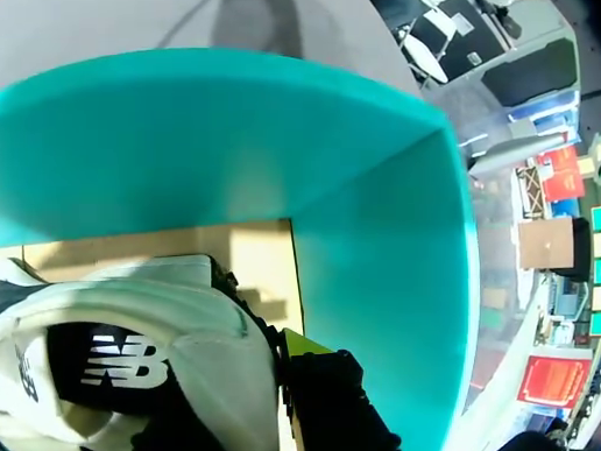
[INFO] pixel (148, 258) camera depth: 13.8 centimetres.
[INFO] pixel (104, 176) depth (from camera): 6.0 centimetres.
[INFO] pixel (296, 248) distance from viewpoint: 18.2 centimetres.
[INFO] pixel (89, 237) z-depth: 11.7 centimetres.
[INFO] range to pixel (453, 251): 7.4 centimetres.
